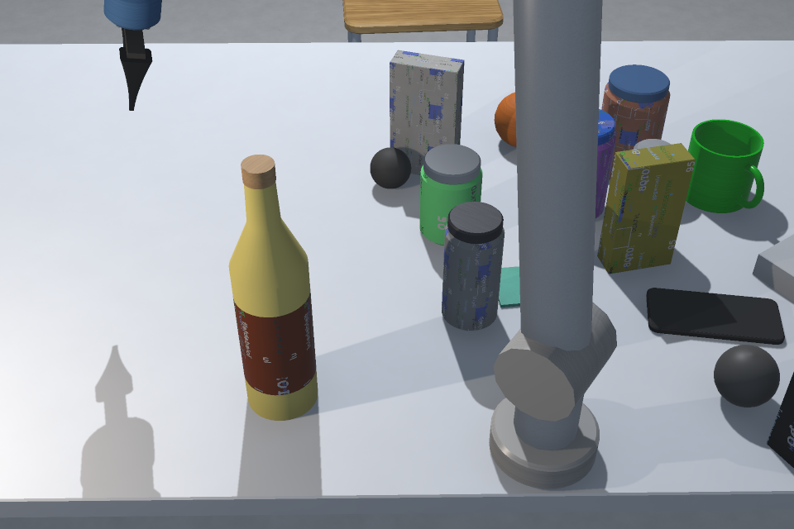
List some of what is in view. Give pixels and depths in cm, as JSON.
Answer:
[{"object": "ball", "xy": [747, 376], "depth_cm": 100.5}, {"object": "bottle", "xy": [272, 302], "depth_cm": 92.3}]

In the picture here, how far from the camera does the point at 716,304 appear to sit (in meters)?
1.16

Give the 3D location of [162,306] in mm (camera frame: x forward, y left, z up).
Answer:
(1167, 280, -50)

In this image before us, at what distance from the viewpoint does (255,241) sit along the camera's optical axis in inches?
35.37

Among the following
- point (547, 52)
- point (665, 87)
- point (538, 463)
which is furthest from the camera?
point (665, 87)

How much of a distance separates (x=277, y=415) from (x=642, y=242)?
1.610 ft

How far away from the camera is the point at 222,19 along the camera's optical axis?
3681 mm

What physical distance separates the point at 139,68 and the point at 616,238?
1.908 ft

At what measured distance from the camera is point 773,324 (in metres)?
1.13

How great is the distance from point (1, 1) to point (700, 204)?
3295 millimetres

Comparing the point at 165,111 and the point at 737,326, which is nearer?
the point at 737,326

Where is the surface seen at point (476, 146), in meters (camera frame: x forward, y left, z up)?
(1.430, -0.117, 0.172)

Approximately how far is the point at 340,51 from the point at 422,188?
52.1 cm

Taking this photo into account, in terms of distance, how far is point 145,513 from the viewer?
97.0 cm

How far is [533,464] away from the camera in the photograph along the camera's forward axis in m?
0.94

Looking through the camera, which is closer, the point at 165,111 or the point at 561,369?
the point at 561,369

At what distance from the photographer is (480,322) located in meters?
1.12

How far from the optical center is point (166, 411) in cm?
104.1
